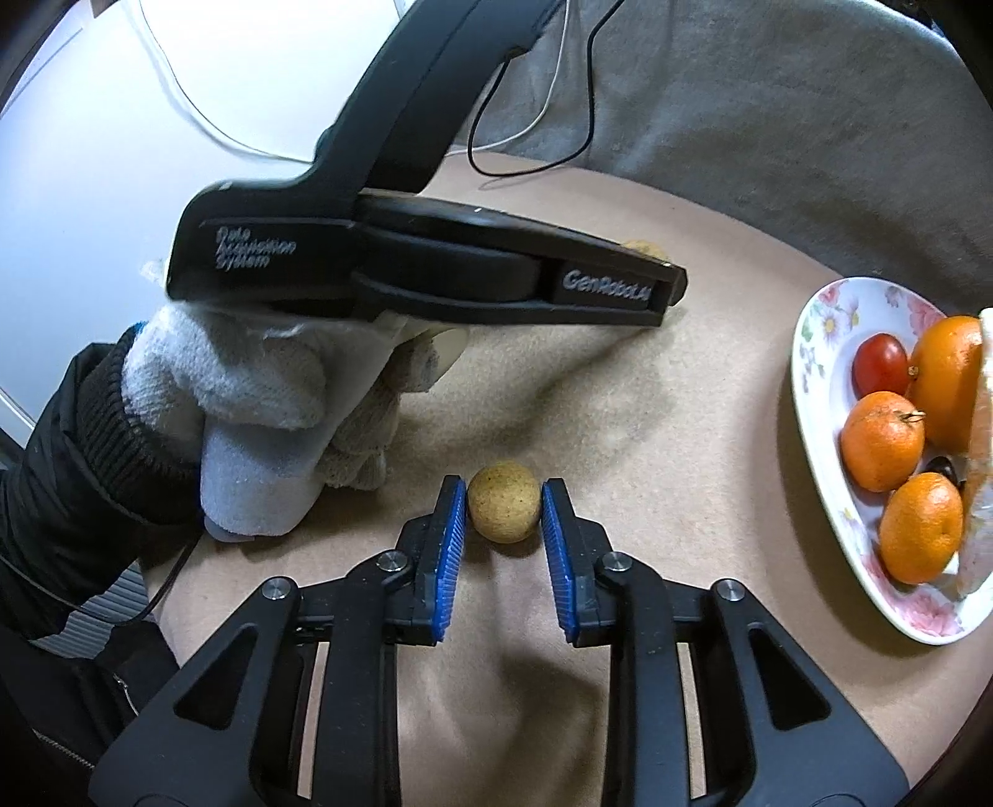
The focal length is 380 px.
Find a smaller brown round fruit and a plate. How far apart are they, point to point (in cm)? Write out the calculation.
Smaller brown round fruit: pixel (503, 513), depth ≈ 11.9 cm
Plate: pixel (817, 348), depth ≈ 11.9 cm
Offset in the image plane ≈ 14.4 cm
Depth offset = 11.9 - 11.9 = 0.0 cm
Total distance = √(offset in the image plane² + depth offset²) = √(14.4² + 0.0²) = 14.4 cm
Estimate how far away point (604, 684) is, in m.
0.093
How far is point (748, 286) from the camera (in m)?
0.174
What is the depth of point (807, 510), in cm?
10.6
